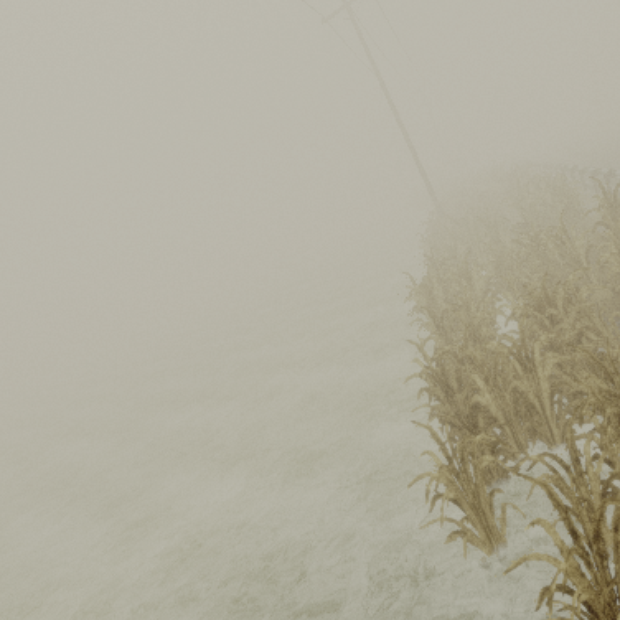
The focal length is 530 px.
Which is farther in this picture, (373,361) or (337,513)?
(373,361)

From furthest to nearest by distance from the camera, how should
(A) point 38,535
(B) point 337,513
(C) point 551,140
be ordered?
1. (C) point 551,140
2. (A) point 38,535
3. (B) point 337,513

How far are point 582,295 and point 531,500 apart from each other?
9.80ft

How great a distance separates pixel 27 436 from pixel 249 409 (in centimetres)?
1885

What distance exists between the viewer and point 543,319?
23.2 ft

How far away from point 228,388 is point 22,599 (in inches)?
379

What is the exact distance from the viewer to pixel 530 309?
771 centimetres

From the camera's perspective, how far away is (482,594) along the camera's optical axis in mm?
4996

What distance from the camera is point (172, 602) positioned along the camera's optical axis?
25.4 ft

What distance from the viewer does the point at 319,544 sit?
7296mm

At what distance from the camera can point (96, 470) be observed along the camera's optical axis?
16841 millimetres

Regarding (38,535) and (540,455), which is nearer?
(540,455)

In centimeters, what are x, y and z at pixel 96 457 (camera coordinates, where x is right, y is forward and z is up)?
(-706, 1842, -506)

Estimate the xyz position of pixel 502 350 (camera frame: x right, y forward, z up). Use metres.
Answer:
(2.39, 6.28, -0.51)

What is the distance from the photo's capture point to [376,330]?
1729 cm

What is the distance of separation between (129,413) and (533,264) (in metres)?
18.3

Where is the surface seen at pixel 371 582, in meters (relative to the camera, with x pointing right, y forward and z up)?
(0.74, 6.00, -3.29)

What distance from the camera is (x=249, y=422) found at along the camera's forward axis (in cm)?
1425

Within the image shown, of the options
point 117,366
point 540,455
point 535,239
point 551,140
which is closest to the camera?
point 540,455

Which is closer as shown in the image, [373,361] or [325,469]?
[325,469]

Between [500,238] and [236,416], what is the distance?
9.09m
